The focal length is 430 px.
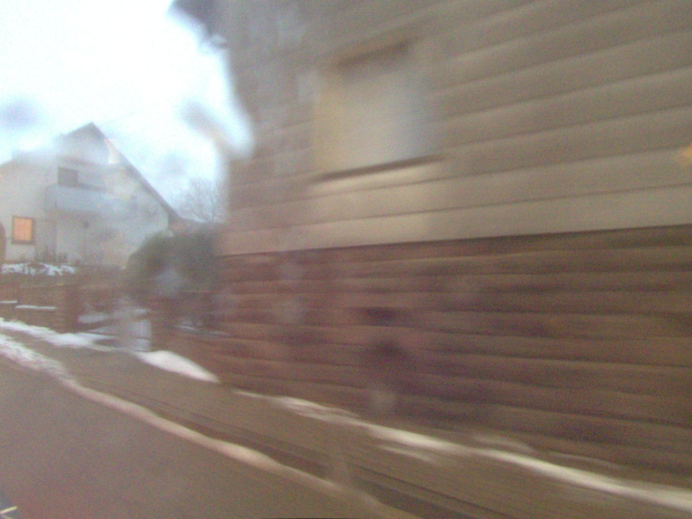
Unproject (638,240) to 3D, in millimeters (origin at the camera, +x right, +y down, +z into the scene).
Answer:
(2123, -138, 3307)

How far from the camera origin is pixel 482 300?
3.76m

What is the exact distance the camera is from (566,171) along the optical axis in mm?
3530

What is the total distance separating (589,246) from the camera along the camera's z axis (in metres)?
3.49

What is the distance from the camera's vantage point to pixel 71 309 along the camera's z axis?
8970 mm

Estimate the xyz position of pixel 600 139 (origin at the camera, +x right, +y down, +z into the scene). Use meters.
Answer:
(1.93, -0.88, 3.43)

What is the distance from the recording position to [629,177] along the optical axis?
11.0ft

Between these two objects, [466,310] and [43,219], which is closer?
[466,310]

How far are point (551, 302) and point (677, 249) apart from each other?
2.86ft

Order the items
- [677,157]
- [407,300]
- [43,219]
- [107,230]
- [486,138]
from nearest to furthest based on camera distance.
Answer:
1. [677,157]
2. [486,138]
3. [407,300]
4. [43,219]
5. [107,230]

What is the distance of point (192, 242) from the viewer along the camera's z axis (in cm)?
1689

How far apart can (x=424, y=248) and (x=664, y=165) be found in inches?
71.9

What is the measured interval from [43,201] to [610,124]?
2427cm

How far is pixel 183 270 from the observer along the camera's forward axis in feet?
40.0

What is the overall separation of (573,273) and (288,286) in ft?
8.77

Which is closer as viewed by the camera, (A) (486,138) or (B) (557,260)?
(B) (557,260)

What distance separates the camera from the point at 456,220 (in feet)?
12.8

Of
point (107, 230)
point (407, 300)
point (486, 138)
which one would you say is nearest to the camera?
point (486, 138)

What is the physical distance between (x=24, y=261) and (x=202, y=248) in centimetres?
1039

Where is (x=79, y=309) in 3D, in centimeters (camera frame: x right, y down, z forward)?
(-573, 106, 891)

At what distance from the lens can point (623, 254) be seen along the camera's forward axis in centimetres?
335

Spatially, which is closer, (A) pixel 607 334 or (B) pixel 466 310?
(A) pixel 607 334

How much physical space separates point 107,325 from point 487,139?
7469 mm
